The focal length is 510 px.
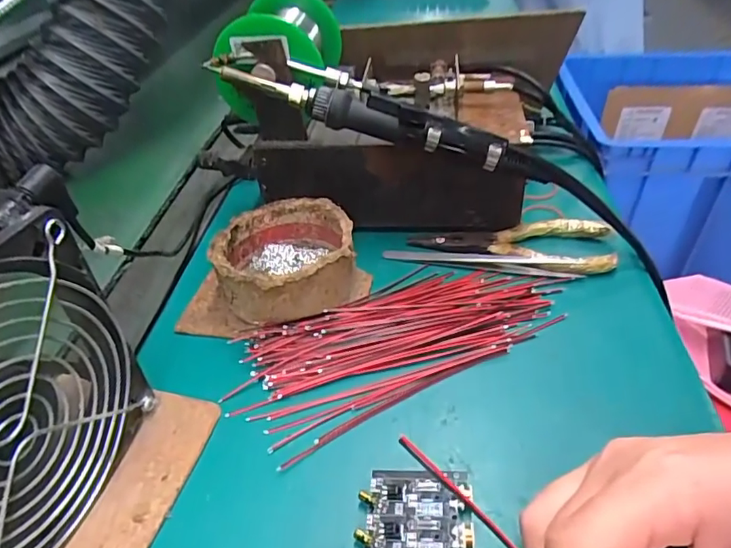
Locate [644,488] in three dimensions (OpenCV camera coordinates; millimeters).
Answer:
(85, 65, 153)

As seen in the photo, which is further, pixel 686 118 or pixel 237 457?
pixel 686 118

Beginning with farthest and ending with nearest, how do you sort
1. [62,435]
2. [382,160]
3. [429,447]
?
[382,160]
[429,447]
[62,435]

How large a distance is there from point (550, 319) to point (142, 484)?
0.224m

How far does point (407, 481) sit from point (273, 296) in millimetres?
119

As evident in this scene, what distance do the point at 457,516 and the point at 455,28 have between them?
334 millimetres

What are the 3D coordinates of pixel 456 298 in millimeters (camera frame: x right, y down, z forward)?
(55, 15, 303)

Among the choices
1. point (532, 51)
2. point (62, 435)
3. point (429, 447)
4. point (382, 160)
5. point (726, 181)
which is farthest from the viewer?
point (726, 181)

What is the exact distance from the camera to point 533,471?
0.223 metres

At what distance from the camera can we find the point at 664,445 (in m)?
0.166

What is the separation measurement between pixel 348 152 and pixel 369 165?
0.016 m

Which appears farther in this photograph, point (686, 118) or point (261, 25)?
point (686, 118)

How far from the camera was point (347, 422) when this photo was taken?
24.8 cm

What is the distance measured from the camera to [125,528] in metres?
0.215

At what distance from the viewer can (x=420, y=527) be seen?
0.205 m

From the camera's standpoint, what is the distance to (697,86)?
106.6cm

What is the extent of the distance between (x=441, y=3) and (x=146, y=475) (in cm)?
82.5

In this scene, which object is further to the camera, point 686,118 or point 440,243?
point 686,118

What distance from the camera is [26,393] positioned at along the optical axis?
0.182 m

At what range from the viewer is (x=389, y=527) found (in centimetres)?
20.5

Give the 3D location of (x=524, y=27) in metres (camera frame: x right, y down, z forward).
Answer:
(0.121, -0.188, 0.385)

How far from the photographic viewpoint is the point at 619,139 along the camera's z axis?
3.606ft

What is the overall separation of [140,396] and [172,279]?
10.7 cm
